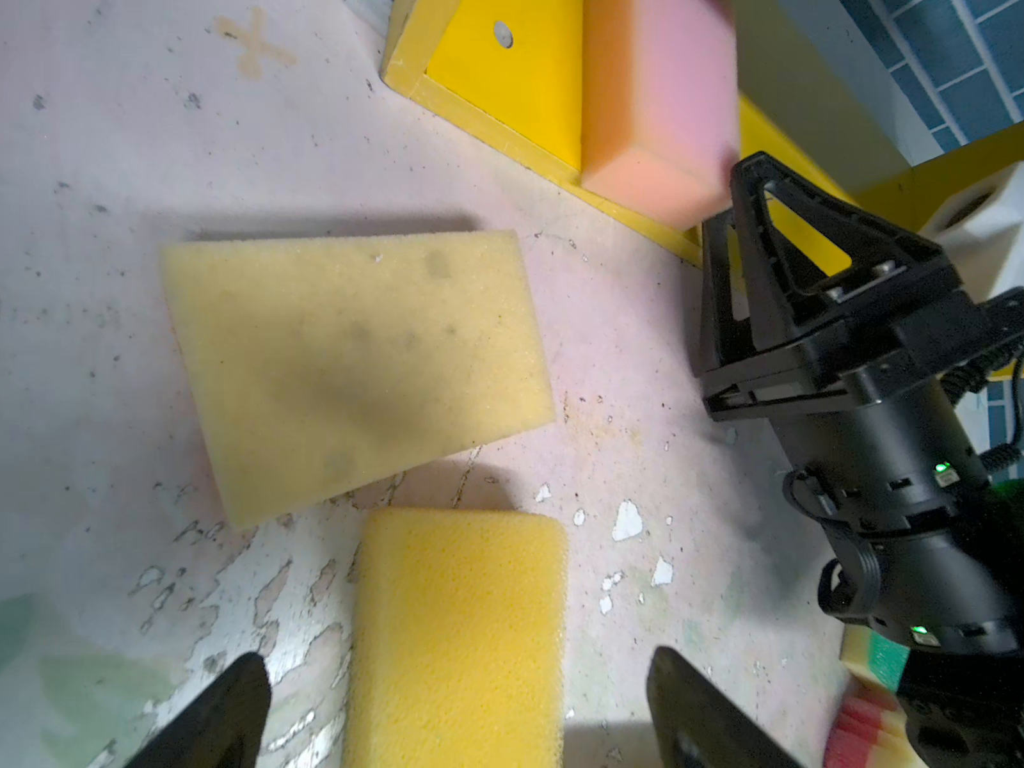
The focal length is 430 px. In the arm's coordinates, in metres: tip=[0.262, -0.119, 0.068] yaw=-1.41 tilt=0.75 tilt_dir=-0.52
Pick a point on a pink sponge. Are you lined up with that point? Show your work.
Pink sponge: at (659, 129)
Where the gripper would land if it went straight down: (389, 621)
Offset right in the image ≈ 0.106 m
Offset up in the image ≈ 0.166 m
Image right, in the arm's axes = (cos(yaw), sin(yaw)) = (cos(-1.41), sin(-1.41)) = (0.160, -0.987)
Image up, in the arm's axes = (-sin(yaw), cos(yaw)) = (0.987, 0.160)
Move = offset right × image right + offset up × image up = 0.106 × (0.160, -0.987) + 0.166 × (0.987, 0.160) = (0.181, -0.078) m
Goal = tip + move = (0.262, -0.119) + (0.181, -0.078) = (0.443, -0.197) m
Distance to move = √(0.181² + (-0.078)²) = 0.197 m
Lined up (within 0.02 m)? 0.197 ≥ 0.02, so no
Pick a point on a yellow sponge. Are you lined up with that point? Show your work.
Yellow sponge: at (459, 614)
Where the gripper would land if it went straight down: (389, 621)
Offset right in the image ≈ 0.022 m
Offset up in the image ≈ -0.003 m
Image right, in the arm's axes = (cos(yaw), sin(yaw)) = (cos(-1.41), sin(-1.41)) = (0.160, -0.987)
Image up, in the arm's axes = (-sin(yaw), cos(yaw)) = (0.987, 0.160)
Move = offset right × image right + offset up × image up = 0.022 × (0.160, -0.987) + (-0.003) × (0.987, 0.160) = (0.001, -0.022) m
Goal = tip + move = (0.262, -0.119) + (0.001, -0.022) = (0.263, -0.141) m
Distance to move = √(0.001² + (-0.022)²) = 0.022 m
Lined up (within 0.02 m)? 0.022 ≥ 0.02, so no
